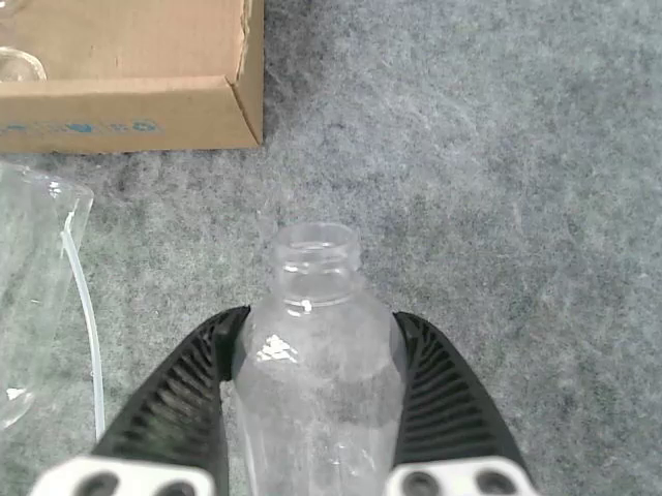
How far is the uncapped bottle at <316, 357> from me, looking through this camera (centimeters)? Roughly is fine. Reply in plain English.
The uncapped bottle at <316, 357> appears at a camera distance of 12 centimeters.
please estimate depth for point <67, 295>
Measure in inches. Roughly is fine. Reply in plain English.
Point <67, 295> sits 8 inches from the camera.
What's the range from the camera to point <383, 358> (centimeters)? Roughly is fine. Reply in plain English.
From where the picture was taken, point <383, 358> is about 12 centimeters away.
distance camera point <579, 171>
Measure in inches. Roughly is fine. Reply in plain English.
From where the picture was taken, point <579, 171> is about 7 inches away.
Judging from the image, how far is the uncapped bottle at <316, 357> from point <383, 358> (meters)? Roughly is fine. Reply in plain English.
In the real scene, the uncapped bottle at <316, 357> and point <383, 358> are separated by 0.02 meters, point to point.
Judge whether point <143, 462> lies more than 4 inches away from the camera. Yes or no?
no
